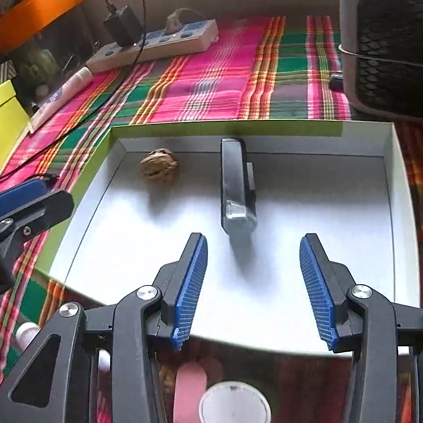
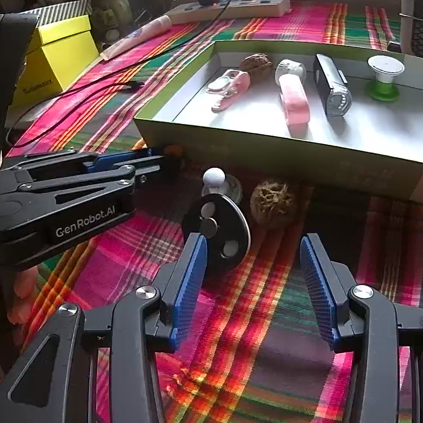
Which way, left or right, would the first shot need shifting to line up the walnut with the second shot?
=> right
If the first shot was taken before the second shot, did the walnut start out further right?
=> no
